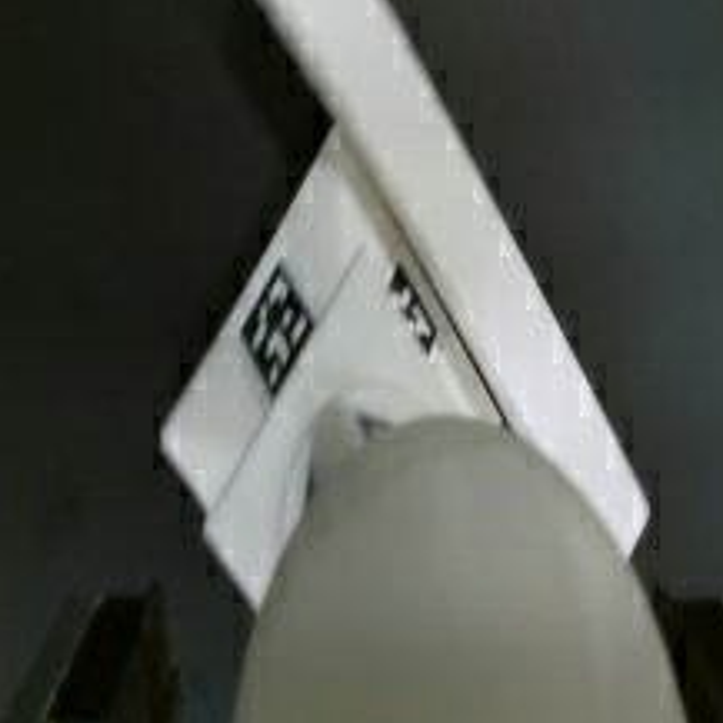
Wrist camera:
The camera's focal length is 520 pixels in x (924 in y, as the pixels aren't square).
Seen from the camera, pixel <451, 54> lies at a depth of 184mm.
Seen from the camera, pixel <191, 464> lies at a depth of 171mm.
Seen from the camera, pixel <251, 171> lies at a depth of 178mm.
Seen from the camera, pixel <338, 324> lies at a depth of 125mm.
Seen from the camera, pixel <498, 58> lies at a depth of 187mm.
Seen from the camera, pixel <668, 364> lies at a depth of 209mm.
